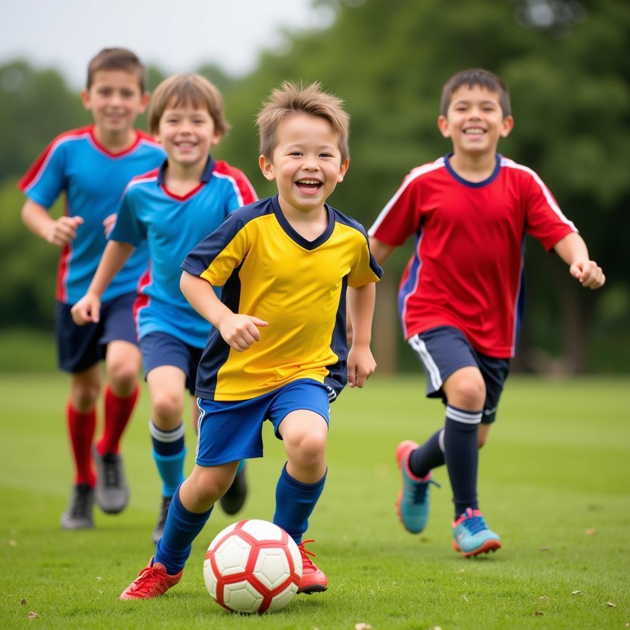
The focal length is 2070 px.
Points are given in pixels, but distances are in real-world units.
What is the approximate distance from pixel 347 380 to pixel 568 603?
1.62 meters

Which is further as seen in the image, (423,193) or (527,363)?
(527,363)

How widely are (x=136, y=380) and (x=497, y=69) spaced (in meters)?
54.2

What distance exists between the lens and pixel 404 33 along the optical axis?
6687cm

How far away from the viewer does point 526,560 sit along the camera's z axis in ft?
33.0

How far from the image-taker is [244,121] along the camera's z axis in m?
68.7

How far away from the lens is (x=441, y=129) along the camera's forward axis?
12.2 metres

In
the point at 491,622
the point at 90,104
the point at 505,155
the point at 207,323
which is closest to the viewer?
the point at 491,622

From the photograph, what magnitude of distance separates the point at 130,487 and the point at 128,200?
7911mm

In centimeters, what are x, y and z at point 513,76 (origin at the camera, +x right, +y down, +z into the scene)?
(578, -695, 6028)

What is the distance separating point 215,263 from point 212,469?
815 millimetres

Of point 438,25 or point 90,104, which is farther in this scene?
point 438,25

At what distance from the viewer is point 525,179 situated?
11312 mm

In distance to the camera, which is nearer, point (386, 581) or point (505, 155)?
point (386, 581)

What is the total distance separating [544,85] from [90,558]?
51.0 meters

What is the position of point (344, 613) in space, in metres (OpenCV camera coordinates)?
(0.11, 1.08, 7.52)

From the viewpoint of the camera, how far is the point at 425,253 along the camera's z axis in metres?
11.5

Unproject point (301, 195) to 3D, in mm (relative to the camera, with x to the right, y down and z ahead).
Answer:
(-53, -474, 8242)

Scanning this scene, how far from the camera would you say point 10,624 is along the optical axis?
292 inches

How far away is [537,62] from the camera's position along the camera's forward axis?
62.0m

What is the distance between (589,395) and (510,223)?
99.9 feet

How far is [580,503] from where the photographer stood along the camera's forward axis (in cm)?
1545

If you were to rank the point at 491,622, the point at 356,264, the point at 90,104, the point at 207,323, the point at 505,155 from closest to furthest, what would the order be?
the point at 491,622 → the point at 356,264 → the point at 207,323 → the point at 90,104 → the point at 505,155
